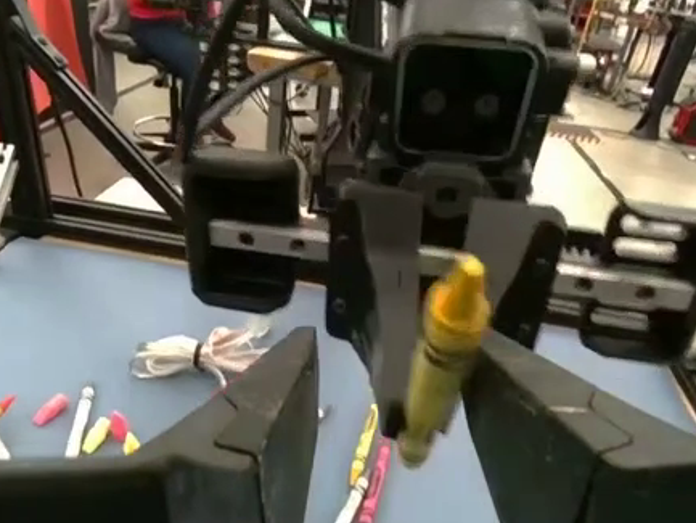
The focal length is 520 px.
(1) How much more depth does the point at (x=57, y=238) have than the point at (x=98, y=440) (meters)? No need to be exact. Tell me briefly.
Solution: 0.24 metres more distance.
(2) How far off is the point at (x=483, y=358) from whoever took this picture (meters)? No need to be exact. Answer in a sentence.
Solution: It's about 0.09 metres away.
(3) What's the range from the camera to the point at (x=214, y=210) (meters)? No need to be exact. Tell me briefly.
Solution: About 0.19 metres.
(4) How far is the point at (x=296, y=177) beyond the point at (x=460, y=321) as seen from the camera (meters)? No need to be exact. Answer in a sentence.
Solution: That's about 0.11 metres.
(5) depth from camera for the point at (x=176, y=440)
(in meters) No need to be exact. Answer in a sentence.
Solution: I'd say 0.06 metres.
(6) Could you tell me how far apart the point at (x=214, y=210) and the point at (x=98, y=440) really are (meters)? No need to be exact. Tell me briefly.
Solution: Just about 0.26 metres.
